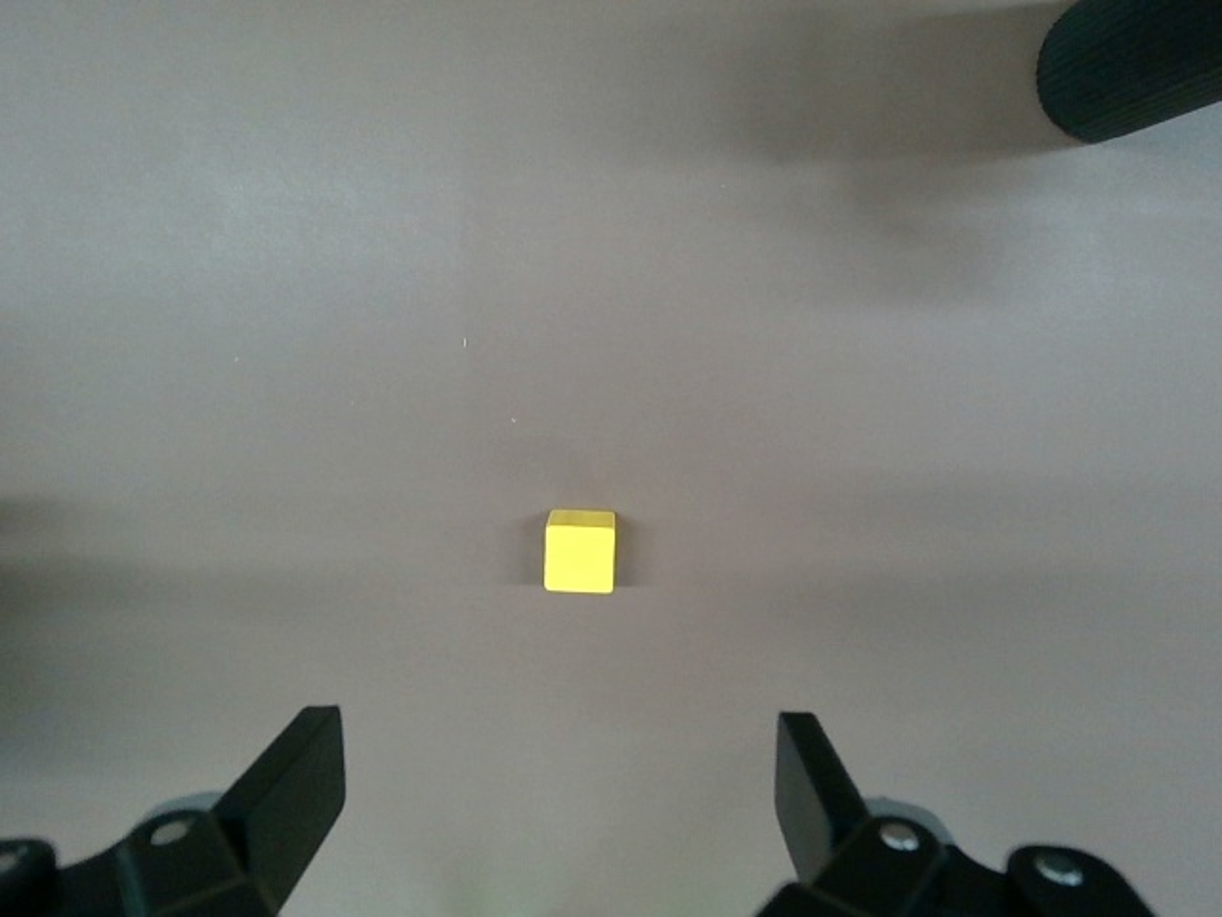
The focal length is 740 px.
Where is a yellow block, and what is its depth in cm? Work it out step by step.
Location: (583, 551)
Edge pixels: (545, 551), (615, 551)
Apparent size = 615 - 545 = 70 px
Real size ~ 5.0 cm
Distance = focal length * real size / apparent size = 740 * 5.0 / 70 = 52.9 cm
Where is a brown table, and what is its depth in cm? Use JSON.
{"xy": [917, 344], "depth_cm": 54.8}
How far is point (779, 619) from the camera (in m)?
0.593
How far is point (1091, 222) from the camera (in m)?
0.530
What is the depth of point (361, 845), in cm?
63.9
